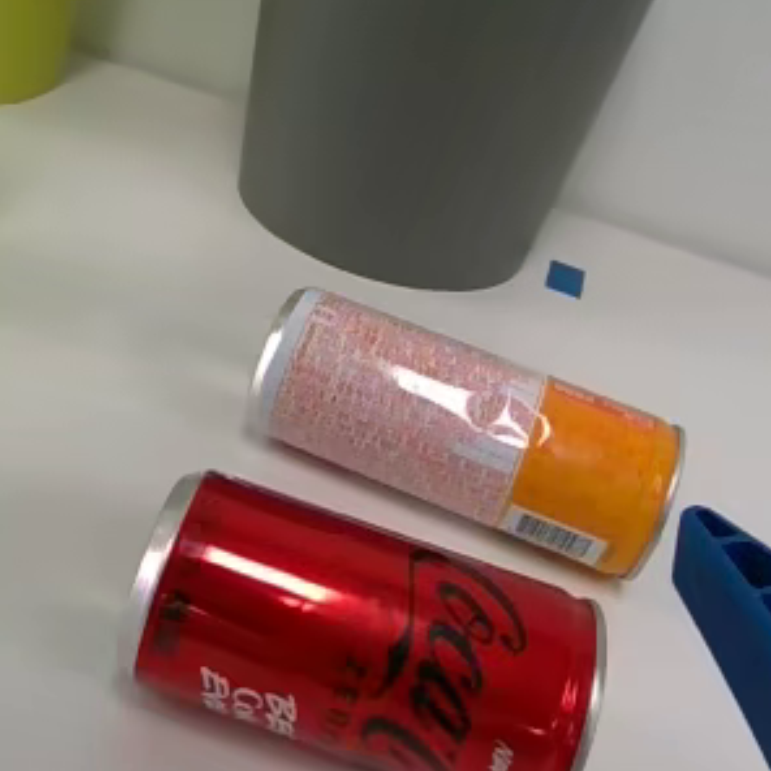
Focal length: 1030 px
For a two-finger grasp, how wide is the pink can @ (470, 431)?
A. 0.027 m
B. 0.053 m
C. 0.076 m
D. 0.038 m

B

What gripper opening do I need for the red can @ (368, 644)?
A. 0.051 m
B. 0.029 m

A

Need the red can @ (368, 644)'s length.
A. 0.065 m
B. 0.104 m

B

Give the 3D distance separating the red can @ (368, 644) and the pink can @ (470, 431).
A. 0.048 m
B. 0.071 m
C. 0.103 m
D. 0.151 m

C

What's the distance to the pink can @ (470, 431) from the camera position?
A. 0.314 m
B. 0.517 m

A

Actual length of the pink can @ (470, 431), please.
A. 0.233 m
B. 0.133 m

B

